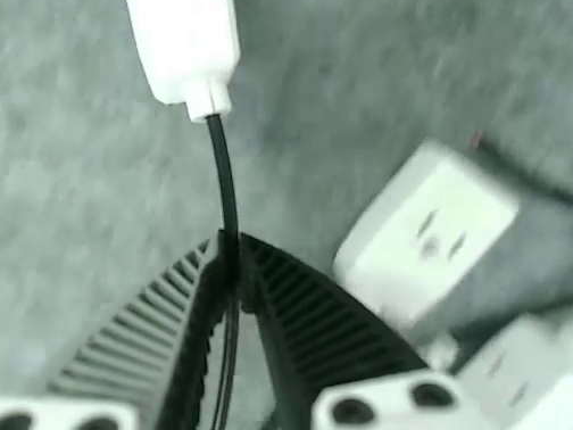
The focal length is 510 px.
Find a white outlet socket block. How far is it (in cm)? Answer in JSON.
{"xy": [442, 213], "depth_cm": 14.1}
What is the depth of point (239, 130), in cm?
14.9
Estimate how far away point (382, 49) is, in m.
0.147
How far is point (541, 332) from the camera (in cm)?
16.6
